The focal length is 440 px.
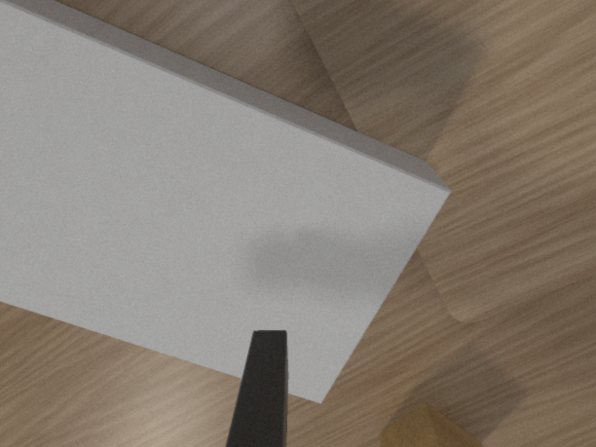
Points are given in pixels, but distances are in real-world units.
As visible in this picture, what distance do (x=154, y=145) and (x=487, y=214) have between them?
0.449 feet

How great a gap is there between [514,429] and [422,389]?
2.46 inches

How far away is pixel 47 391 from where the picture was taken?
0.235 meters

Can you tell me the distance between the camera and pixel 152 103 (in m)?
0.137

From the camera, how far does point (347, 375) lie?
22.9 cm

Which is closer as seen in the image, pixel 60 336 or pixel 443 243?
pixel 443 243

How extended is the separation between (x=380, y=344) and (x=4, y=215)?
6.68 inches

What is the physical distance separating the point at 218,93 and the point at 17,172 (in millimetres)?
73

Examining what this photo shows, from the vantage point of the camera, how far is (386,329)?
21.6 centimetres

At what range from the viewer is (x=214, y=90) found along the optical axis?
0.135 metres

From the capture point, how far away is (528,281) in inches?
8.00

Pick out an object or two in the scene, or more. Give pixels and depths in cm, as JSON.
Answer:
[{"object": "box", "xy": [183, 199], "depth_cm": 15.0}]

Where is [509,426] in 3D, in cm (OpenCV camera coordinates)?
(11.7, 11.2, 24.4)

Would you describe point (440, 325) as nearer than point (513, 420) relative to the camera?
Yes

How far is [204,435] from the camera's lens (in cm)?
24.8

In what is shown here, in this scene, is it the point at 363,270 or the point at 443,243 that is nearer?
the point at 363,270

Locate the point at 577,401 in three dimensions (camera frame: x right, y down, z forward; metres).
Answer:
(0.149, 0.095, 0.236)

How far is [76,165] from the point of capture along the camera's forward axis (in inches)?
5.71
